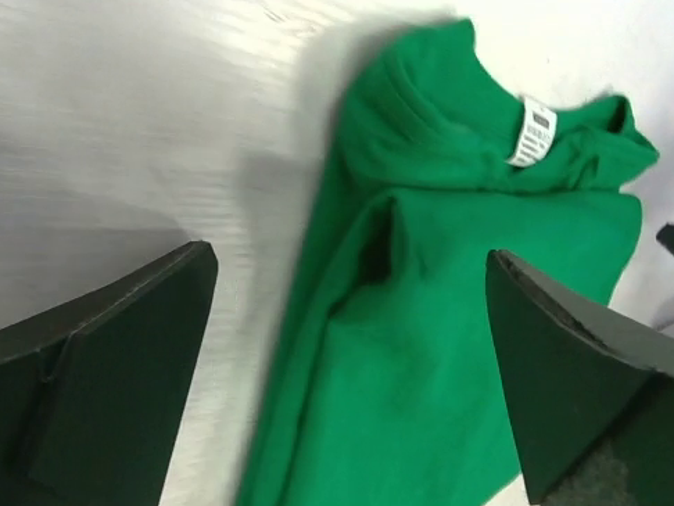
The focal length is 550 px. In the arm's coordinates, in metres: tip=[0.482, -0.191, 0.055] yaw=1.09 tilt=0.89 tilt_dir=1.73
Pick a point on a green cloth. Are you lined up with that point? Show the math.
Green cloth: at (383, 430)
Going straight down, the gripper lands at: (278, 222)
Gap right in the image ≈ 0.025 m
Gap up in the image ≈ -0.089 m
Image right, in the arm's axes = (cos(yaw), sin(yaw)) = (cos(1.09), sin(1.09)) = (0.462, 0.887)
Image up, in the arm's axes = (-sin(yaw), cos(yaw)) = (-0.887, 0.462)
Move = gap right × image right + gap up × image up = 0.025 × (0.462, 0.887) + (-0.089) × (-0.887, 0.462) = (0.090, -0.019) m
New position = tip + move = (0.482, -0.191) + (0.090, -0.019) = (0.572, -0.210) m
Length of the move = √(0.090² + (-0.019)²) = 0.092 m
Lined up (within 0.02 m)? 0.092 ≥ 0.02, so no
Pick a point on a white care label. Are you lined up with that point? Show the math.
White care label: at (540, 121)
Going straight down, the gripper lands at: (278, 222)
Gap right in the image ≈ 0.140 m
Gap up in the image ≈ 0.008 m
Image right, in the arm's axes = (cos(yaw), sin(yaw)) = (cos(1.09), sin(1.09)) = (0.462, 0.887)
Image up, in the arm's axes = (-sin(yaw), cos(yaw)) = (-0.887, 0.462)
Move = gap right × image right + gap up × image up = 0.140 × (0.462, 0.887) + 0.008 × (-0.887, 0.462) = (0.058, 0.128) m
New position = tip + move = (0.482, -0.191) + (0.058, 0.128) = (0.540, -0.063) m
Length of the move = √(0.058² + 0.128²) = 0.141 m
Lined up (within 0.02 m)? 0.141 ≥ 0.02, so no
